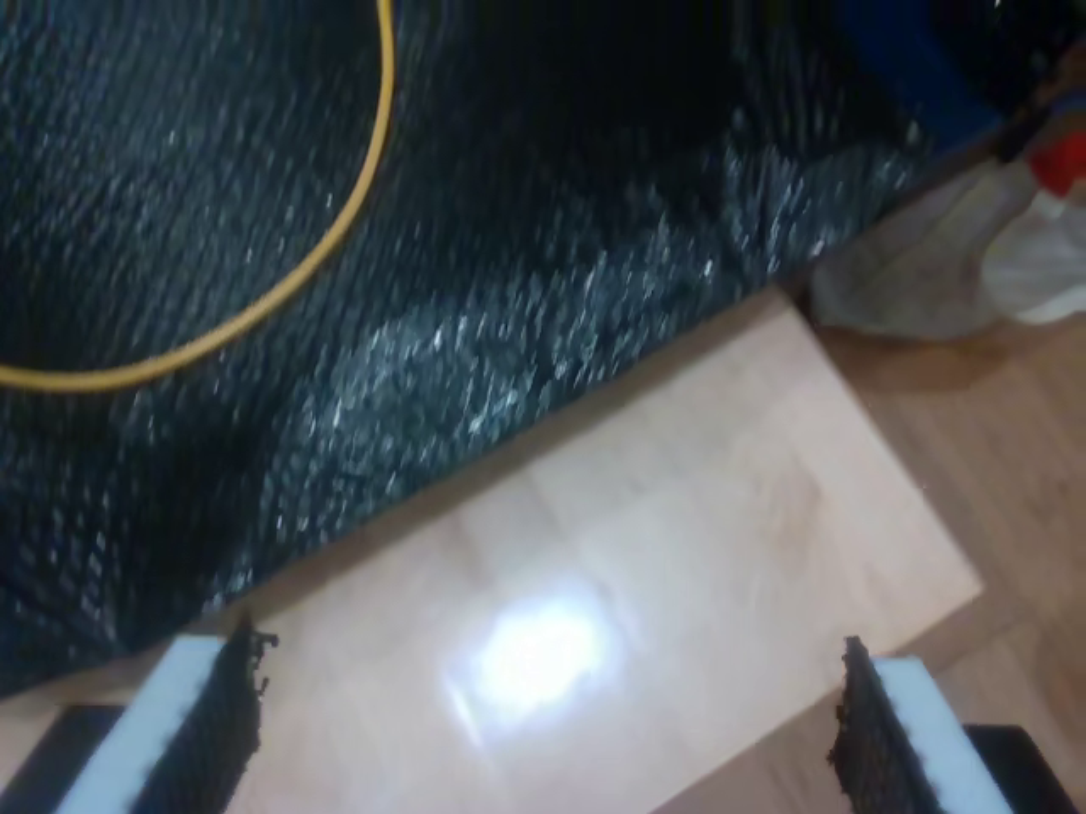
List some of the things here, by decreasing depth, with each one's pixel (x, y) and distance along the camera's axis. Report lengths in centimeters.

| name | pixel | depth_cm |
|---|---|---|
| blue object | [895, 39] | 59.2 |
| black plastic sheet | [1005, 50] | 57.1 |
| black plastic sheet | [565, 189] | 51.5 |
| yellow cable | [138, 373] | 46.9 |

